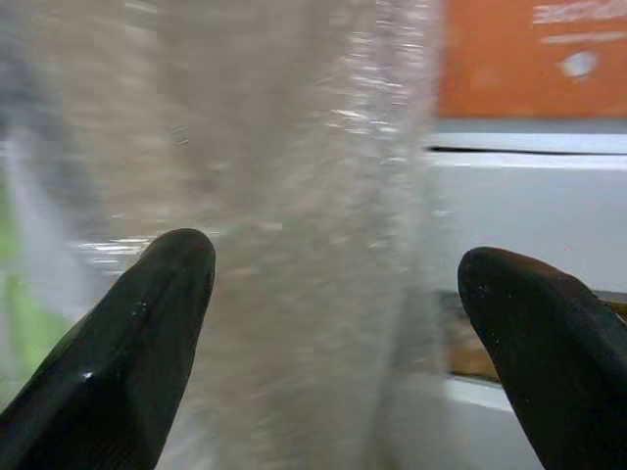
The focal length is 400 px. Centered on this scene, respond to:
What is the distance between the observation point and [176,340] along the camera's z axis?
2.92 inches

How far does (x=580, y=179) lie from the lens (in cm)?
33.0

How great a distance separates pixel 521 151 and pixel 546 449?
0.327 metres

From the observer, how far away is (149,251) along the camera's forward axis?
0.084 meters

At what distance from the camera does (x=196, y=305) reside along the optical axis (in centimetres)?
8.5

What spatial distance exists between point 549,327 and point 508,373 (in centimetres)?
1.8

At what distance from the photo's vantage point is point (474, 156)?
35.6 cm

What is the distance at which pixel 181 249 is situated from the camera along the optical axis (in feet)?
0.273

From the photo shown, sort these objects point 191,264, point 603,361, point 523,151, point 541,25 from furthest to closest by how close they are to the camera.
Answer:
1. point 523,151
2. point 541,25
3. point 191,264
4. point 603,361

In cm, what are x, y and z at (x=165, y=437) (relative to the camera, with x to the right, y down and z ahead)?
(-2.8, 3.7, 7.4)

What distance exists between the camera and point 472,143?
1.151ft

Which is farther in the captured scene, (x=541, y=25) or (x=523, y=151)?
(x=523, y=151)

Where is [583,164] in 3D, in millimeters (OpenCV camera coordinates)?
(226, -62, 334)

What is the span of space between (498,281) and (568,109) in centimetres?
30.3

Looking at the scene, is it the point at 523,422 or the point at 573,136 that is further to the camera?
the point at 573,136

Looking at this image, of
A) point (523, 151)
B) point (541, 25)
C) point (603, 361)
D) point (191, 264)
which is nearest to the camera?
point (603, 361)

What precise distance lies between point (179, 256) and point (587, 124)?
0.354 m

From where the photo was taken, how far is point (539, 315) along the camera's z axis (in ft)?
0.230

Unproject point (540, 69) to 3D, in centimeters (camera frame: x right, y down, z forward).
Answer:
(17.5, -13.1, 30.7)

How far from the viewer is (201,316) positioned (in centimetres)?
9.3

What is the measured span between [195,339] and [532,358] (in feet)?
0.225
